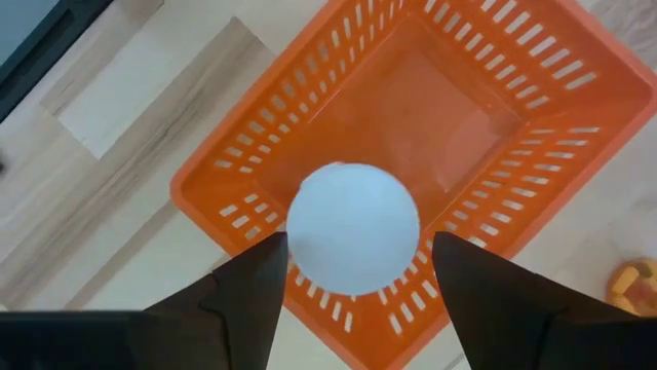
Operator: Which vertical adjustment, up or down in the camera picture, aims the jaws straight at the basket near (479, 96)? Use a full sentence.
Robot: Going by the hand-eye camera, the hand must shift toward the basket near (479, 96) up.
Operator: how far do the fingers have to go forward to get to the basket near (479, 96)
[inches] Use a full sentence.
Robot: The basket near (479, 96) lies ahead of the gripper tips, along the gripper axis, by 3 in.
Operator: How big is the sideways gap from the hand to the basket near (479, 96), and which way in inches? Use a full sentence.
Robot: The sideways correction needed to align the end effector with the basket near (479, 96) is 3 in right.
